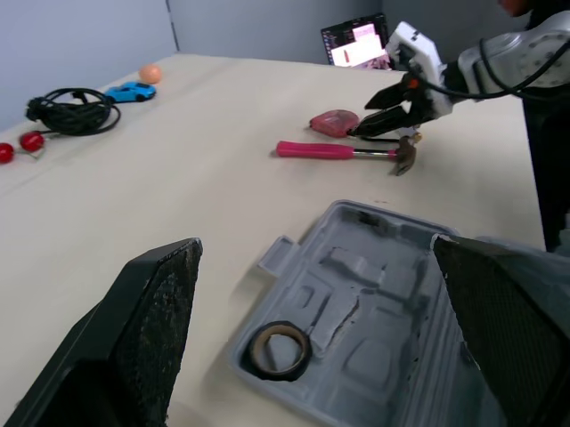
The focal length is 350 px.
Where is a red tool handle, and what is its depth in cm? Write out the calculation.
Pixel: (288, 149)
Opposite edges: (276, 148), (352, 153)
Apparent span = √((352 - 276)² + (153 - 148)²) = 76 px
Actual span ≈ 9.8 cm
Distance = focal length · actual span / apparent span = 350 · 9.8 / 76 = 45.1 cm
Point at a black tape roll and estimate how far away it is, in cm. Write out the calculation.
Pixel: (276, 328)
Opposite edges: (247, 351), (312, 351)
Apparent span = 312 - 247 = 65 px
Actual span ≈ 4.3 cm
Distance = focal length · actual span / apparent span = 350 · 4.3 / 65 = 23.2 cm
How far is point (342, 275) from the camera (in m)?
0.286
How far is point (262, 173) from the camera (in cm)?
42.9
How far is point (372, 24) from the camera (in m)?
1.052
